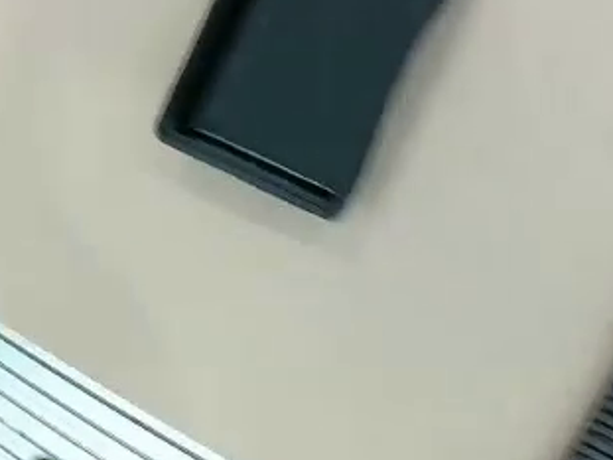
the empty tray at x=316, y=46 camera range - 45.2 cm
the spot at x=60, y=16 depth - 51.3 cm
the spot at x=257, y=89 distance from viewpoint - 46.5 cm
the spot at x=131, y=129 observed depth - 49.4 cm
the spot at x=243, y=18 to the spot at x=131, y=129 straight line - 11.3 cm
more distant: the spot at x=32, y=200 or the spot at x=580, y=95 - the spot at x=32, y=200
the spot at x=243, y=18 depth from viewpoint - 46.3 cm
